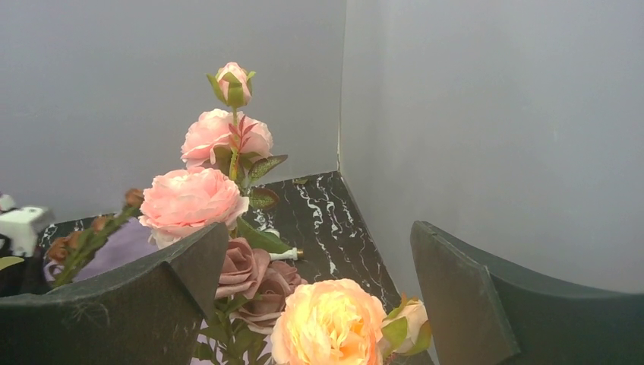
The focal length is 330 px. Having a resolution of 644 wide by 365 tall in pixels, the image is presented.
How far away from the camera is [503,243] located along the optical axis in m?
0.323

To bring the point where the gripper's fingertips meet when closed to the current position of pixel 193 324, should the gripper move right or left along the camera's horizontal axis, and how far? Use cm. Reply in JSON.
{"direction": "left", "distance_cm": 4.2}

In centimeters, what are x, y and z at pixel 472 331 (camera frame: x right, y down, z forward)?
(4.1, 4.0, 8.9)

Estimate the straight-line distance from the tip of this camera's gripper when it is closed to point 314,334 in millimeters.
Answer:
77

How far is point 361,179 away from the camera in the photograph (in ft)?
2.477

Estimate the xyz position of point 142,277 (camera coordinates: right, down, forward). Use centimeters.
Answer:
(-4.6, 2.3, 8.3)

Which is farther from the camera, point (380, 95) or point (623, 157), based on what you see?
point (380, 95)

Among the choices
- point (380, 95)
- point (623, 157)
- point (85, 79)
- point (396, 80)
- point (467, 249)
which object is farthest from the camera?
point (85, 79)

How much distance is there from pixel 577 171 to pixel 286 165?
0.714 m

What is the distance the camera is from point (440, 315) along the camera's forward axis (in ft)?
0.372

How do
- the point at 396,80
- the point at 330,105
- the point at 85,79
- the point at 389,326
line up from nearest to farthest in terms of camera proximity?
the point at 389,326 → the point at 396,80 → the point at 85,79 → the point at 330,105

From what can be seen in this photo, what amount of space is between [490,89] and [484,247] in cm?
16.6

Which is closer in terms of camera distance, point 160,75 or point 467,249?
point 467,249

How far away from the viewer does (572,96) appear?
0.747 feet

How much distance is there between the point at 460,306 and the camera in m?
0.096

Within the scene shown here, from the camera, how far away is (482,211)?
34.4 centimetres

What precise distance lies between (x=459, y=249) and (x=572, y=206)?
0.201 m

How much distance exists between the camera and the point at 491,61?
294 millimetres

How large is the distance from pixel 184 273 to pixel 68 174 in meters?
0.811

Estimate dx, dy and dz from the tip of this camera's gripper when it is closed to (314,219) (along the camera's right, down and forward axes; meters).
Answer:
(-0.019, 0.063, 0.663)

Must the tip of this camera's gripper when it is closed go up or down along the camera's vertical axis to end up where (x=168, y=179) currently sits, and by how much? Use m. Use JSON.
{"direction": "up", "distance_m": 0.023}

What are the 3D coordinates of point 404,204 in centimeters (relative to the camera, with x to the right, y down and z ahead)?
(13.4, 3.1, 54.1)

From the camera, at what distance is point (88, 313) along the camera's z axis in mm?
61

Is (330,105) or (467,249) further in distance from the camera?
(330,105)

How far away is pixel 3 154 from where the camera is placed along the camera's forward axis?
25.82 inches

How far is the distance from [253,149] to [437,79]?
9.46 inches

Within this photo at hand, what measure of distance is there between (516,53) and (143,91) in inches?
25.82
